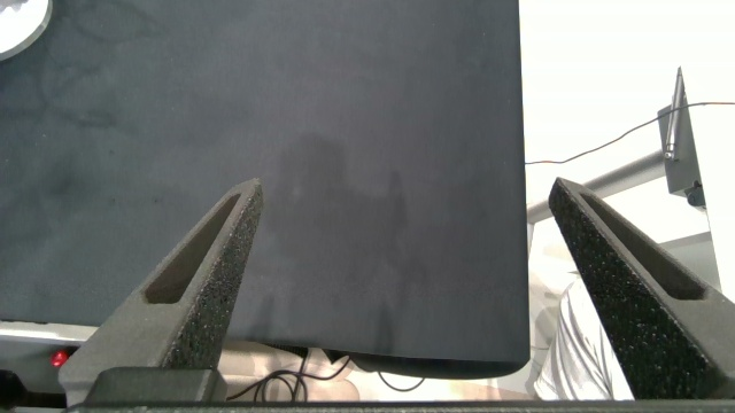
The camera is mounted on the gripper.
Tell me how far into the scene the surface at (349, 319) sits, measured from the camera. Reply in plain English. 33.4 cm, roughly.
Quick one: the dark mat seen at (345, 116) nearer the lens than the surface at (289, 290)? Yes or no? no
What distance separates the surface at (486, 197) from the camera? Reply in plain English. 40.4 cm or so.
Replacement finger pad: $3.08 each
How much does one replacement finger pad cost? One replacement finger pad costs $3.08.
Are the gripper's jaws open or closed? The gripper's jaws are open, with a wide gap between them.
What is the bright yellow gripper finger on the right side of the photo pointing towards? The gripper finger on the right is dark grey, not yellow, and it points towards the upper left.
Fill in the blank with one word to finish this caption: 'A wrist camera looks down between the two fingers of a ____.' Gripper
